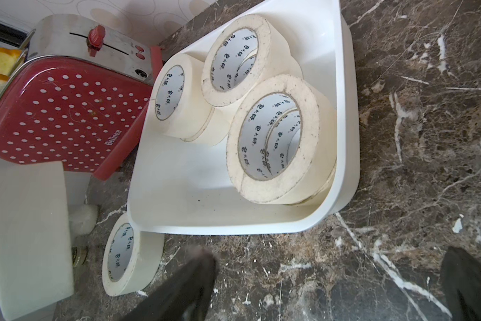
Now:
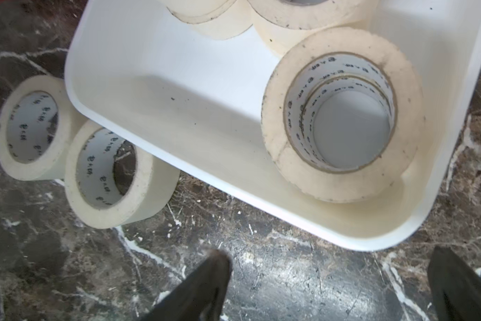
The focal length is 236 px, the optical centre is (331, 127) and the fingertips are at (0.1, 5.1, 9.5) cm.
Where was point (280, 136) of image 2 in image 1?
[239, 172]
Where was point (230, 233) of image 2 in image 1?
[252, 282]
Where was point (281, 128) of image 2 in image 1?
[239, 166]
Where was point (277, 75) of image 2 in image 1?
[230, 135]
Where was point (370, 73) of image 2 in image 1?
[289, 101]
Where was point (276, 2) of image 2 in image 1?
[222, 94]
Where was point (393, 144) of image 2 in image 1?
[304, 133]
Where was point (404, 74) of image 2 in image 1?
[298, 86]
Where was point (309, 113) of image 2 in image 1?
[276, 155]
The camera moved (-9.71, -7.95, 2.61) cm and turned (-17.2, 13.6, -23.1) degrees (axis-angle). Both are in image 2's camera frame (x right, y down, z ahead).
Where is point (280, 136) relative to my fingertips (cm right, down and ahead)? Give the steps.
Same point in image 1: (239, 172)
Lens distortion: small
Corrected for the turn = (239, 172) rotated by (17.2, -13.6, 23.1) degrees = (169, 45)
Parallax in x = 169 - 280 = -111 px
Pixels from centre = 169 - 331 = -162 px
Depth = (focal length × move right - pixels from centre × move ahead) / parallax = (236 × (-9.71) - (-162) × 2.61) / (-111) = (-2291.56 - (-422.82)) / (-111) = -1868.74 / (-111) = 16.8 cm
Right of the camera = (x - centre x) × depth / focal length = (280 - 331) × 16.8 / 236 = -3.6 cm
Down from the camera = (y - centre y) × depth / focal length = (136 - 127) × 16.8 / 236 = 0.6 cm
Offset = (right, down, depth) - fingertips = (-3.6, 0.6, 16.8) - (0.1, 5.1, 9.5) = (-3.7, -4.5, 7.3) cm
Is that point where the fingertips would close? no
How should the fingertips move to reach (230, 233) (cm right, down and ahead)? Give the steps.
Same point in image 1: (252, 282)
Lens distortion: small
Corrected for the turn = (252, 282) rotated by (17.2, -13.6, 23.1) degrees = (155, 157)
Parallax in y = 157 - 233 = -76 px
Pixels from centre = 157 - 127 = 30 px
Depth = (focal length × move down - pixels from centre × move ahead) / parallax = (236 × (-7.95) - 30 × 2.61) / (-76) = (-1876.2 - 78.3) / (-76) = -1954.5 / (-76) = 25.7 cm
Right of the camera ≈ -11.0 cm
Down from the camera ≈ 10.8 cm
Offset = (right, down, depth) - fingertips = (-11.0, 10.8, 25.7) - (0.1, 5.1, 9.5) = (-11.1, 5.7, 16.2) cm
Is that point where the fingertips would close? no
